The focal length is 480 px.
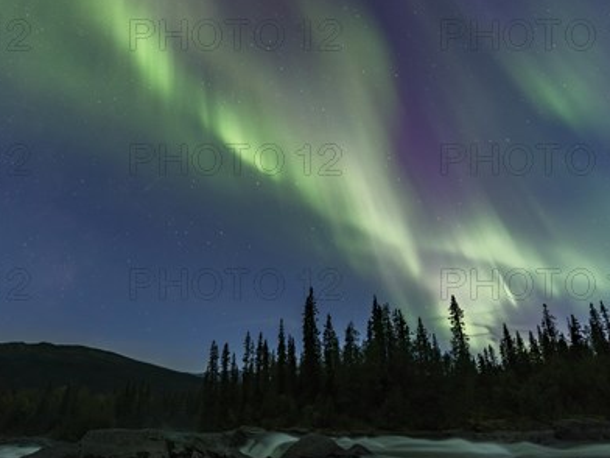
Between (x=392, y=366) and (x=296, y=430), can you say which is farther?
(x=392, y=366)

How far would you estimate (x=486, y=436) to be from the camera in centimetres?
5416

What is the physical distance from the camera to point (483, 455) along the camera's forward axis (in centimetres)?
3584

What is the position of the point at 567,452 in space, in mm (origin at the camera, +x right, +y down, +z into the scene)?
(18245, 15668, 35535)

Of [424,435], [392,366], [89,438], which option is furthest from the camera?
[392,366]

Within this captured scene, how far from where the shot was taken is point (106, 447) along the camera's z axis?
18040 millimetres

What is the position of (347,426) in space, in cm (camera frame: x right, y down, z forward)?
(633, 3024, 7574)

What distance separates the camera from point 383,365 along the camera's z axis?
81.3 metres

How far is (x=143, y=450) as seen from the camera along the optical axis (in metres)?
18.4

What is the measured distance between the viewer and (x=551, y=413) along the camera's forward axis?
77.0 metres

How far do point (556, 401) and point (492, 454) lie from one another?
52.0 metres

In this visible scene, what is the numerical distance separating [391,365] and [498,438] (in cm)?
2936

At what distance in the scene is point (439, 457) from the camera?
3471 cm

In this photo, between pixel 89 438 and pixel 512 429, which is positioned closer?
pixel 89 438

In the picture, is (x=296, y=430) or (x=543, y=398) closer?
(x=296, y=430)

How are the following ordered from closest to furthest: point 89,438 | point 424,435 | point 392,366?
point 89,438 → point 424,435 → point 392,366

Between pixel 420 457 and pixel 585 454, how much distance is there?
10748mm

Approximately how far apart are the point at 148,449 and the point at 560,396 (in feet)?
273

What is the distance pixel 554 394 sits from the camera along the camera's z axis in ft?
269

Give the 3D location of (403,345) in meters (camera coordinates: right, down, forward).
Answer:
(16.19, 19.39, 82.00)

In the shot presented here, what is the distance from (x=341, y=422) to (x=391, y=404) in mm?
8397

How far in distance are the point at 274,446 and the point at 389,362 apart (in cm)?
4124

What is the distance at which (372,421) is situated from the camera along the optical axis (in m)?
77.1
